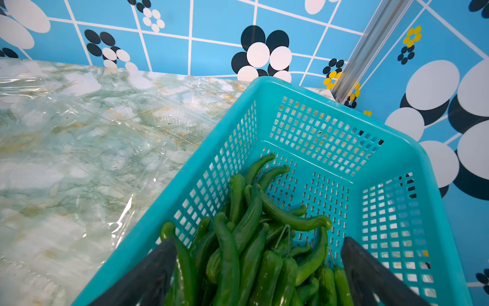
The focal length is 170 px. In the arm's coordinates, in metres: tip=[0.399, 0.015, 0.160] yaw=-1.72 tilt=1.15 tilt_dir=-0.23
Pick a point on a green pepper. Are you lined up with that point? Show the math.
Green pepper: pixel (186, 276)
Spot straight below the gripper: (240, 263)
Error right in the image ≈ -0.040 m
Error up in the image ≈ -0.009 m
Image right, in the arm's axes = (cos(yaw), sin(yaw)) = (cos(-1.72), sin(-1.72)) = (-0.149, -0.989)
Image up, in the arm's axes = (-sin(yaw), cos(yaw)) = (0.989, -0.149)
Move = error right × image right + error up × image up = -0.040 × (-0.149, -0.989) + (-0.009) × (0.989, -0.149) = (-0.003, 0.041) m
Target = tip + move = (0.399, 0.015) + (-0.003, 0.041) = (0.396, 0.056) m
Length of the move = √((-0.003)² + 0.041²) = 0.041 m
Lined up (within 0.02 m)? 0.041 ≥ 0.02, so no
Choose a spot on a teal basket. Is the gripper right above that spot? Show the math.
Teal basket: pixel (360, 176)
Spot straight below the gripper: (240, 263)
Error right in the image ≈ 0.214 m
Error up in the image ≈ 0.137 m
Image right, in the arm's axes = (cos(yaw), sin(yaw)) = (cos(-1.72), sin(-1.72)) = (-0.149, -0.989)
Image up, in the arm's axes = (-sin(yaw), cos(yaw)) = (0.989, -0.149)
Move = error right × image right + error up × image up = 0.214 × (-0.149, -0.989) + 0.137 × (0.989, -0.149) = (0.104, -0.232) m
Target = tip + move = (0.399, 0.015) + (0.104, -0.232) = (0.503, -0.217) m
Length of the move = √(0.104² + (-0.232)²) = 0.254 m
Lined up (within 0.02 m)? 0.254 ≥ 0.02, so no
